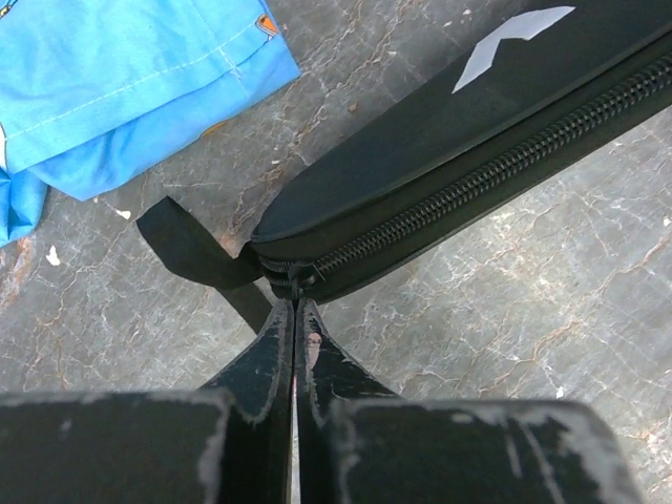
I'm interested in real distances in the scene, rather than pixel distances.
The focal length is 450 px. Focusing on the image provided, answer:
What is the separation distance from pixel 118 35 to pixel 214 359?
170mm

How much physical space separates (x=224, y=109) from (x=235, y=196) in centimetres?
4.4

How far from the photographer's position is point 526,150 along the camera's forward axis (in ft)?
0.469

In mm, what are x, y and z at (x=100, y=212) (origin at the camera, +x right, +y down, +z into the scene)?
(-127, -21, 234)

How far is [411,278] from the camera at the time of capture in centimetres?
24.6

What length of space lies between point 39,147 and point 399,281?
184 millimetres

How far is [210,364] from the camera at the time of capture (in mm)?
249

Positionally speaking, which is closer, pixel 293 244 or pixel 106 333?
pixel 293 244

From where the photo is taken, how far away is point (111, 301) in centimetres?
24.1

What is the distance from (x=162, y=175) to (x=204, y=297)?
69 mm

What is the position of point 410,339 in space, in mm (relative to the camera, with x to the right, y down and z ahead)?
(40, 48, 251)

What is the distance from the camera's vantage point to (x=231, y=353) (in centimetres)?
24.8

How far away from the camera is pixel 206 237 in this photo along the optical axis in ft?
0.739

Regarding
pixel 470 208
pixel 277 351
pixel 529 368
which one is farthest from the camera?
pixel 529 368

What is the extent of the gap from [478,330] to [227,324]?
137mm

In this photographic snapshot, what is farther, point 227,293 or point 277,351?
point 227,293

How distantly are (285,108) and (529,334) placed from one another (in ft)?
0.581

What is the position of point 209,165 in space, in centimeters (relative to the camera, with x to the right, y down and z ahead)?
(-6.6, -4.5, 23.3)

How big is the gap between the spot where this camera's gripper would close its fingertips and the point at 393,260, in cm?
3.6

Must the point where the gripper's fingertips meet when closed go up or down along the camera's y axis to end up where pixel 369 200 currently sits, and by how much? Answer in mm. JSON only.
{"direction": "up", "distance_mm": 35}

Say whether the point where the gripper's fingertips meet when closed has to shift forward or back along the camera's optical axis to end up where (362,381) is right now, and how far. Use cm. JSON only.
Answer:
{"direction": "back", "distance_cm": 6.5}

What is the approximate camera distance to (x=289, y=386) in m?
0.083

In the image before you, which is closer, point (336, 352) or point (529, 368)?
point (336, 352)

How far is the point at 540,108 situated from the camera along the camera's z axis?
0.141 m

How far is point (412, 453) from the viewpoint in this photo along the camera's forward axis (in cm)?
3.1

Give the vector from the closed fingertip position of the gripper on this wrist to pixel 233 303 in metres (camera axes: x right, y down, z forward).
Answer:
(-0.043, 0.009, 0.095)

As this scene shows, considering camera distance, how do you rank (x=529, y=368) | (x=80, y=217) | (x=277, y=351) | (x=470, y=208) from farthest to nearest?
(x=529, y=368)
(x=80, y=217)
(x=470, y=208)
(x=277, y=351)
